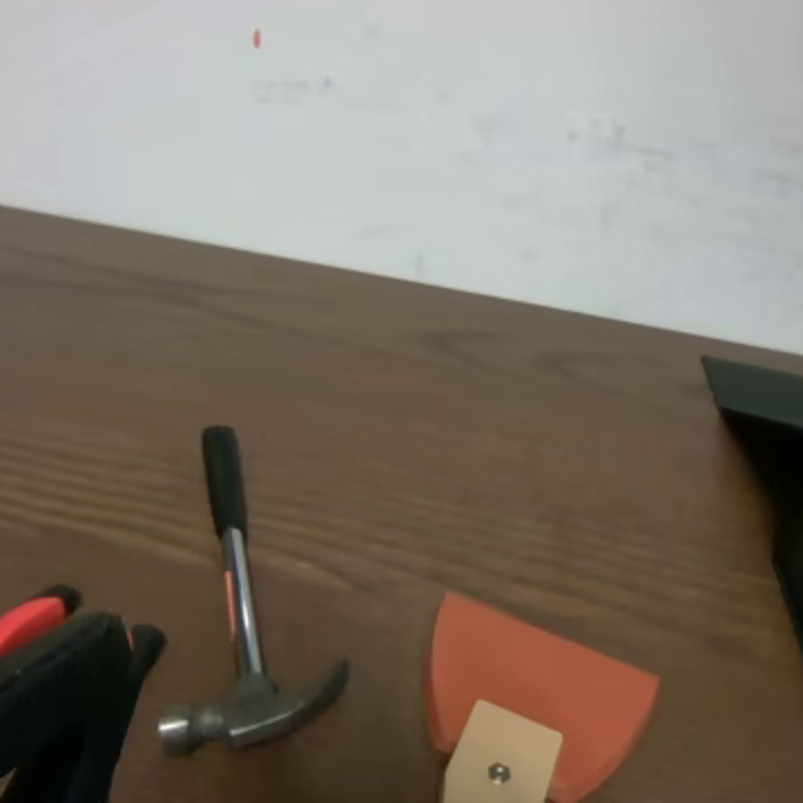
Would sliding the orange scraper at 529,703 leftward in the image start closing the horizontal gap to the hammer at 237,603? Yes.
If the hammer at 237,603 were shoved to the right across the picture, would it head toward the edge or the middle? The middle.
